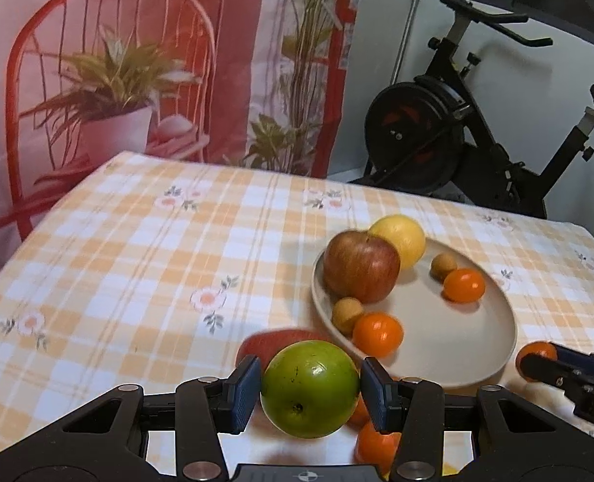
What's the spatial distance between the point at [411, 173] and the point at [245, 65]? [cm]
Answer: ~94.2 centimeters
Looking at this photo, what's the depth of the green apple at [310, 395]? [cm]
Answer: ~13.0 centimeters
Please tell me the depth of the point at [206, 85] as seen from the camera. [cm]
Answer: ~66.9 centimeters
closest to cam between the point at [245, 65] and the point at [411, 173]?
Answer: the point at [245, 65]
Work out how far the point at [313, 20] is from the camera's viewpoint. [cm]
Answer: ~79.8 centimeters
Is the point at [90, 312] or is the point at [408, 87] the farther one from the camera?
Answer: the point at [408, 87]
